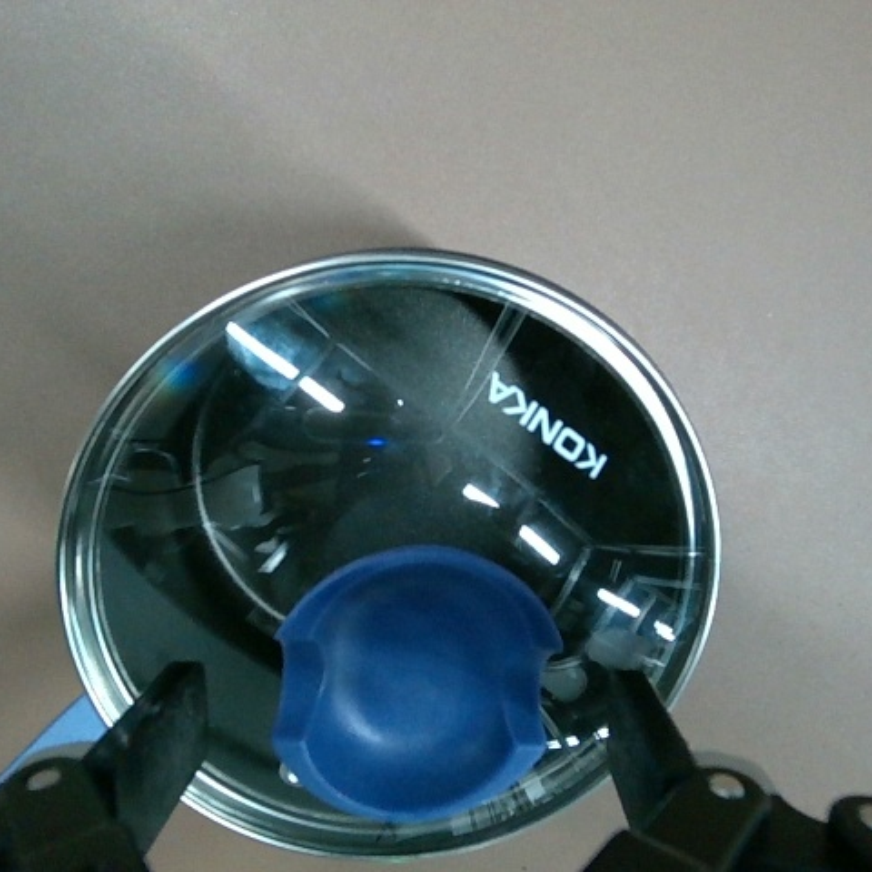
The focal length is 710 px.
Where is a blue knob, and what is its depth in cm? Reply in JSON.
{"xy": [411, 682], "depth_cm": 14.2}
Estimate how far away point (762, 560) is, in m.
0.291
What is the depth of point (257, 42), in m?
0.223
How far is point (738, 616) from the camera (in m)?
0.297
